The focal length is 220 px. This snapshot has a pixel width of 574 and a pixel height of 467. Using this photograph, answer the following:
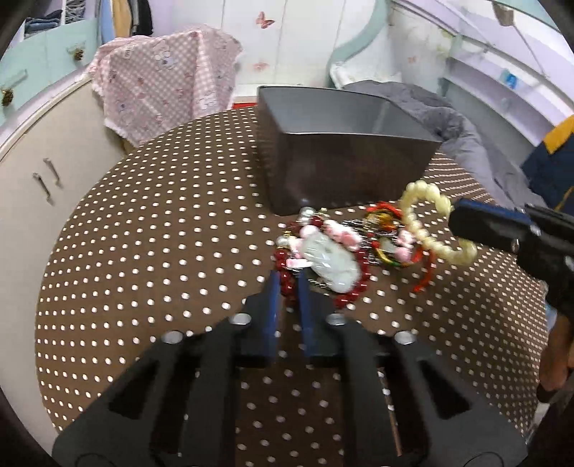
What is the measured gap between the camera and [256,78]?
1.311 m

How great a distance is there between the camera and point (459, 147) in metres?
0.666

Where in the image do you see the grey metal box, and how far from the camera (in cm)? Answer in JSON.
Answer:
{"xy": [344, 158], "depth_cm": 13.6}

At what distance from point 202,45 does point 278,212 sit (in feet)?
2.611

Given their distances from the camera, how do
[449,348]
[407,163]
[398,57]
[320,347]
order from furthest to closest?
[398,57]
[407,163]
[449,348]
[320,347]

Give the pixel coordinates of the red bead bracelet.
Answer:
(287, 284)

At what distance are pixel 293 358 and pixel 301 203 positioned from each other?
0.104 meters

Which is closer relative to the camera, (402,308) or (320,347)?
(320,347)

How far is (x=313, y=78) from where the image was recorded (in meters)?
1.380

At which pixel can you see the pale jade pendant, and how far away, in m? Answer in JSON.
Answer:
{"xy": [332, 264], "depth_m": 0.130}

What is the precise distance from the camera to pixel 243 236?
0.148 m

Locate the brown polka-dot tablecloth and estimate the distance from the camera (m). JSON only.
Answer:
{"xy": [161, 234], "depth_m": 0.140}

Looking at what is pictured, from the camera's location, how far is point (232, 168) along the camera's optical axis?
19.4 centimetres

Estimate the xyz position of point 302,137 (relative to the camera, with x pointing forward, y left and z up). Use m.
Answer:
(0.116, -0.008, 0.046)

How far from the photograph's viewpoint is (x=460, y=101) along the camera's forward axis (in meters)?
1.286

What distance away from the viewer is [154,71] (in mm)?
579

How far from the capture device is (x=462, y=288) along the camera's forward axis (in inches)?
5.33

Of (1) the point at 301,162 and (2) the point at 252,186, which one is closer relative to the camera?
(1) the point at 301,162

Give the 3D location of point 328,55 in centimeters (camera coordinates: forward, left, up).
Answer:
(124.1, -28.5, 119.1)

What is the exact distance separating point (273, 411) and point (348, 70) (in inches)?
68.82

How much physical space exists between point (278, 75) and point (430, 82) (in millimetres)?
1384
